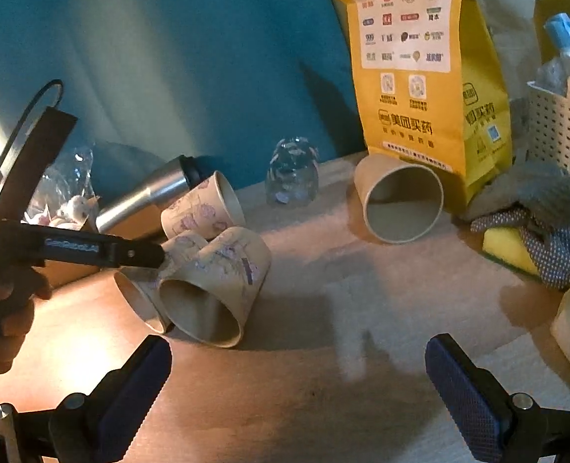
### the surface at (89,404) or the surface at (478,22) nearer to camera
The surface at (89,404).

### How far into the scene is the surface at (516,159), counting from the camera? No need to be exact.
About 0.25 m.

### What's the camera depth reading for the surface at (253,316)? No need to be exact.
About 0.25 m.

